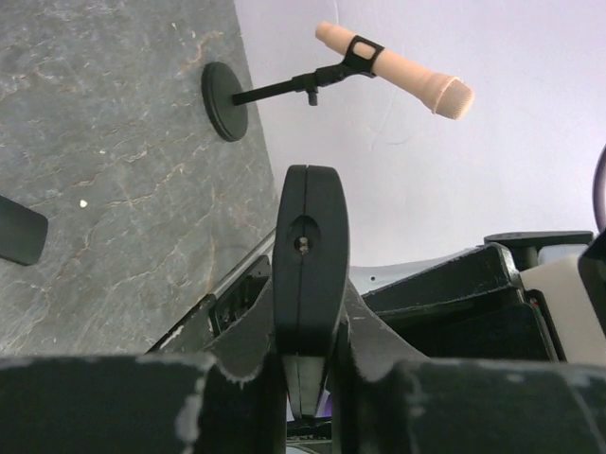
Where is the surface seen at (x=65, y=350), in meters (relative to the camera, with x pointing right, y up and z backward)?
(-0.178, -0.093, -0.309)

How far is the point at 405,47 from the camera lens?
0.726m

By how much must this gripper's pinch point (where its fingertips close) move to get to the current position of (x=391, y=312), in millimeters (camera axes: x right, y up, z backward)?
(38, -19, -34)

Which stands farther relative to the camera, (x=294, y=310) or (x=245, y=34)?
(x=245, y=34)

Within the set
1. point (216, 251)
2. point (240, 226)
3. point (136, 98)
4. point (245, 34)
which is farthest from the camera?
point (245, 34)

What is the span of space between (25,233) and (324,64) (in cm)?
62.0

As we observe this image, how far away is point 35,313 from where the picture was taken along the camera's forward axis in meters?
0.289

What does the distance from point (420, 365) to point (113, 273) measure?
1.232 ft

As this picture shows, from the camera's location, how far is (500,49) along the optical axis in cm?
68.9

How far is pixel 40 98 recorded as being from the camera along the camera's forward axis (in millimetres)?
315

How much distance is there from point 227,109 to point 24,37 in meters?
0.304

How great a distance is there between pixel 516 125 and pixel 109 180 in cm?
67.2

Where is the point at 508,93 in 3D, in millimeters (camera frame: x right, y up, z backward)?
(364, 237, -705)

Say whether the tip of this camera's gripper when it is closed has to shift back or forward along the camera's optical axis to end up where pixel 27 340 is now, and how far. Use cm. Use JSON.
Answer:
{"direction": "forward", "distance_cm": 13.2}

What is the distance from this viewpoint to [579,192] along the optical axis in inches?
28.46

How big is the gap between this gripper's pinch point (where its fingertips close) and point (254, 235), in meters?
0.528

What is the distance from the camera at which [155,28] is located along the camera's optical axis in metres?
0.475

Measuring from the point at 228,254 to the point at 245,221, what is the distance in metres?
0.085

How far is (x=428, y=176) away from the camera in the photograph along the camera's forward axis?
2.564 feet

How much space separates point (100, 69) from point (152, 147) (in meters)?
0.089

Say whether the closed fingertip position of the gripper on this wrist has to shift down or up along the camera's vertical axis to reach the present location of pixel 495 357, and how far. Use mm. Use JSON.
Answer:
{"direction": "down", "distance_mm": 35}

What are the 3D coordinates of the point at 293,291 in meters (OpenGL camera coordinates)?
(-0.002, -0.012, -0.076)

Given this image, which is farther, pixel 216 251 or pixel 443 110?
pixel 216 251

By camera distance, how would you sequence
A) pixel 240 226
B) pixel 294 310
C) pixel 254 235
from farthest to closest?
pixel 254 235 > pixel 240 226 > pixel 294 310

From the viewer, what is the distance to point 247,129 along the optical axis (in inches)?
27.43

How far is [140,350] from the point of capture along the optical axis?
383mm

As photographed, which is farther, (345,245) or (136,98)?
(136,98)
